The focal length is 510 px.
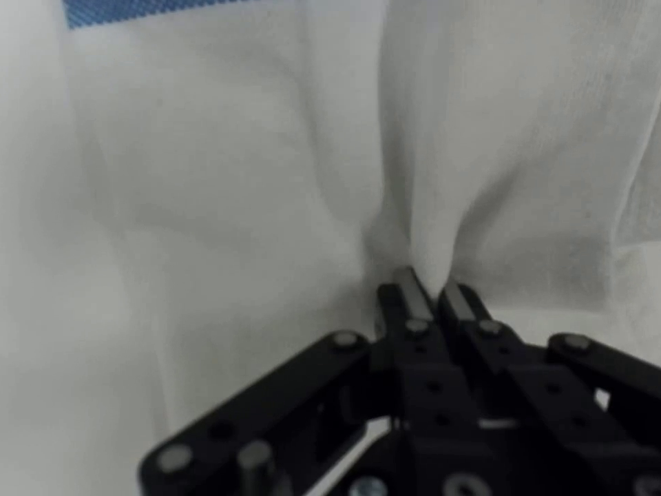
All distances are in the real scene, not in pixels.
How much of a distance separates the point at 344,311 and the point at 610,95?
0.110 metres

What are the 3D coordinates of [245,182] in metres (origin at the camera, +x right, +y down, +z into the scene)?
(-0.028, -0.021, 0.164)

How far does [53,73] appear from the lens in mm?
152

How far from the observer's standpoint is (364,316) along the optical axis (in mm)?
175

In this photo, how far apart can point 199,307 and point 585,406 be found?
0.121 m

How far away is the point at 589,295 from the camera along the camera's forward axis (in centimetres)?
17.2

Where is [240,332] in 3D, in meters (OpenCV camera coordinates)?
(-0.031, 0.029, 0.174)

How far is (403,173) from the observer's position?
16.6 centimetres

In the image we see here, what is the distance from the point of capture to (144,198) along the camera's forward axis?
0.163 meters

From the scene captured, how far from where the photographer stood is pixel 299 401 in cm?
9.8

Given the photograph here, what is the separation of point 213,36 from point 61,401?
0.424 ft

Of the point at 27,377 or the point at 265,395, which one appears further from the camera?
the point at 27,377

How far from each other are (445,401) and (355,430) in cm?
3.6

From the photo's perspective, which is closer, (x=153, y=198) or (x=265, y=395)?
(x=265, y=395)

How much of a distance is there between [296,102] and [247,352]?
86mm

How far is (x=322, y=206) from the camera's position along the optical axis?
16.7 centimetres

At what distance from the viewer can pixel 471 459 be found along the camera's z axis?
7.6cm

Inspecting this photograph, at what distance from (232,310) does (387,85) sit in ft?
0.297

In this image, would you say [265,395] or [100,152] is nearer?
[265,395]

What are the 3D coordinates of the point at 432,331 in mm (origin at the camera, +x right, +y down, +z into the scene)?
(26, 21, 128)

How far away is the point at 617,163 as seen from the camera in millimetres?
163
